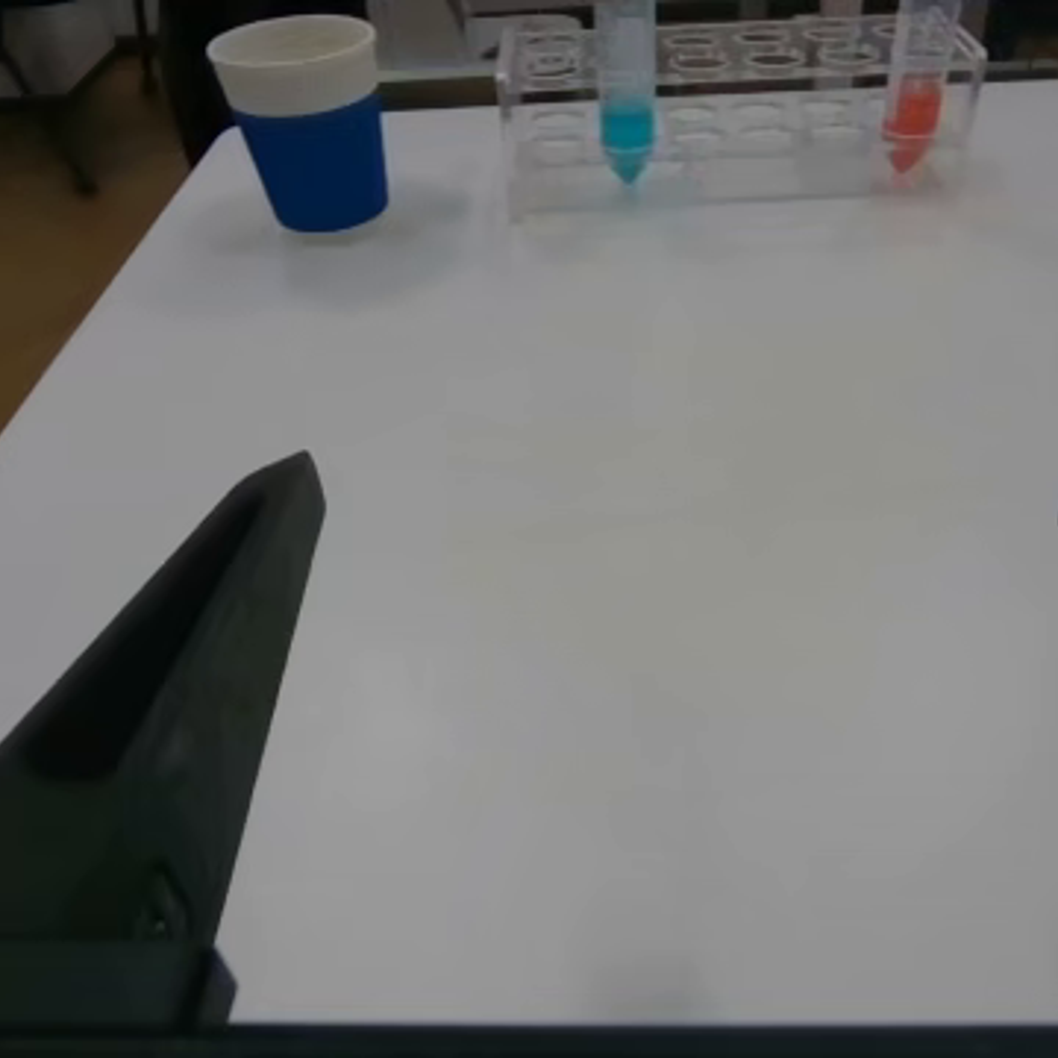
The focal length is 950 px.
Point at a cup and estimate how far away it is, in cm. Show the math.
Location: (298, 74)
Edges: (242, 129), (380, 118)
Span in the image = √((380 - 242)² + (129 - 118)²) = 138 px
Real span ≈ 6.4 cm
Distance from the camera = focal length × real span / span in the image = 950 × 6.4 / 138 = 44.1 cm
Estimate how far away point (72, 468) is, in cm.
36.1
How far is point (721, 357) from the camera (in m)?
0.401
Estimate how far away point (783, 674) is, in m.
0.281
